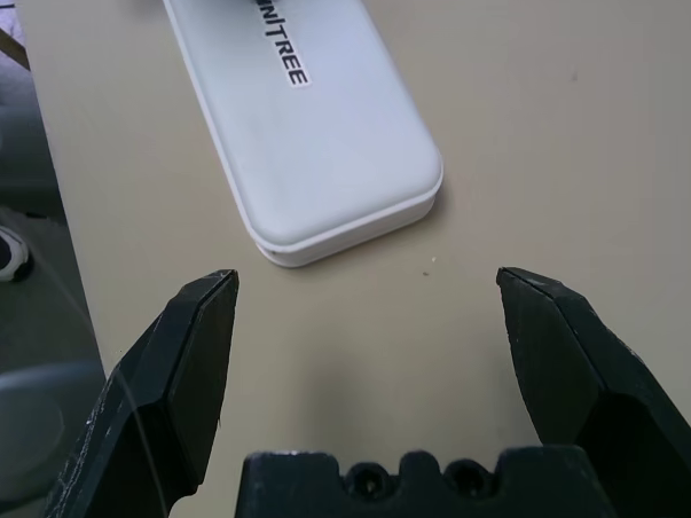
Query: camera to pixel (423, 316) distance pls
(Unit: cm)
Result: Approximately 19.7 cm.
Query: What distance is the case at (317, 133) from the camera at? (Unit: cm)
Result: About 19.2 cm.
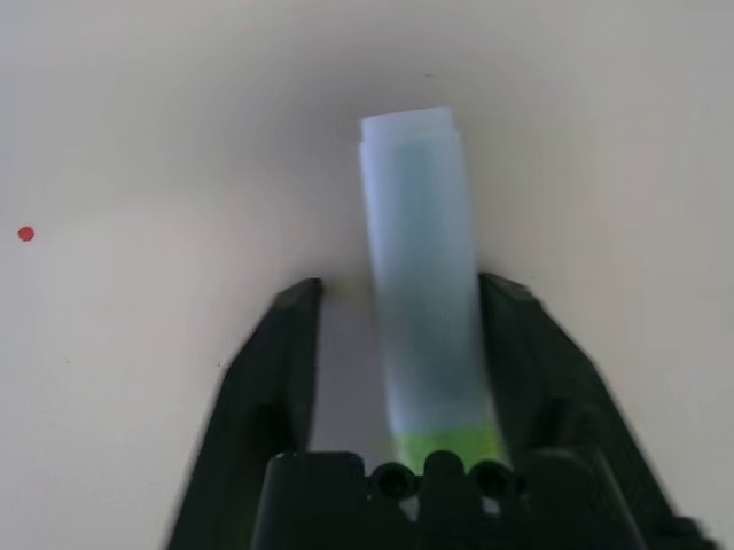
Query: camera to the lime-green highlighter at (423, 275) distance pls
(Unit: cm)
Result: Approximately 11.3 cm.
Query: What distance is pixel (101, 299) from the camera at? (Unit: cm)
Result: About 12.8 cm.
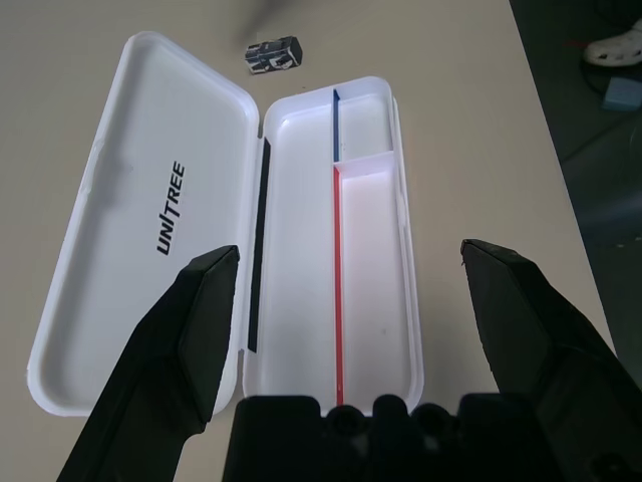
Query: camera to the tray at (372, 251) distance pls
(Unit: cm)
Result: Approximately 21.5 cm.
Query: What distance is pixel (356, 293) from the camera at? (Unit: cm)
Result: About 20.7 cm.
